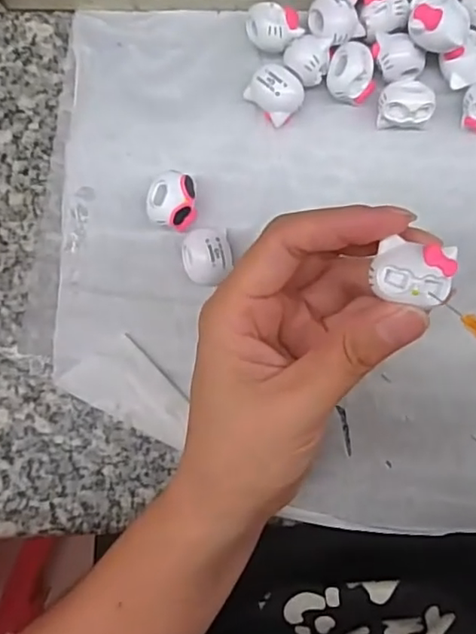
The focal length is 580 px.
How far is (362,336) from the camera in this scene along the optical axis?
0.587 feet

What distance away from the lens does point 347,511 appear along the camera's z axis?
0.860 feet

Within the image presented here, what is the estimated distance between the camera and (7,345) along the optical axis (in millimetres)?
276

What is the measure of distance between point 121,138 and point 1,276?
0.086 m

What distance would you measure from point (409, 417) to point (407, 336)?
0.324 ft

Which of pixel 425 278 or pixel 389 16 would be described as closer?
pixel 425 278

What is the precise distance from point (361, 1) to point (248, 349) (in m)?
0.173

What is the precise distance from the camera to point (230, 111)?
0.270 meters

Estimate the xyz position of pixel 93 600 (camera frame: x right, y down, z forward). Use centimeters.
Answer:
(-5.8, 11.4, 24.7)

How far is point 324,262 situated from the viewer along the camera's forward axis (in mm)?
204

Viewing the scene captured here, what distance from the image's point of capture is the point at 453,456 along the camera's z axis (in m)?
0.261

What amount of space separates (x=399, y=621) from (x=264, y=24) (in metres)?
0.274

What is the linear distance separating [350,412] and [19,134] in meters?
0.203

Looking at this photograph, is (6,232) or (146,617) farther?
(6,232)

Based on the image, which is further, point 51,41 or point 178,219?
point 51,41

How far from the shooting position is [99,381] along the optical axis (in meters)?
0.266

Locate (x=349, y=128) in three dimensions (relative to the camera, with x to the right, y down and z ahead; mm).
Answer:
(53, -90, 266)

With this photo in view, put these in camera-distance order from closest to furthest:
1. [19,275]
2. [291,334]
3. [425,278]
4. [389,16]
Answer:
[425,278] < [291,334] < [389,16] < [19,275]

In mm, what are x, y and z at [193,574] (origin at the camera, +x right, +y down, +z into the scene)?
(-16, 94, 221)

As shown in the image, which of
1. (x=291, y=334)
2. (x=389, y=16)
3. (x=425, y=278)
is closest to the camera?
(x=425, y=278)

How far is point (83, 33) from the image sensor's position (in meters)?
0.265

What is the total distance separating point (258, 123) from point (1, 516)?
0.214 metres

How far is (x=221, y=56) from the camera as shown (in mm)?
270
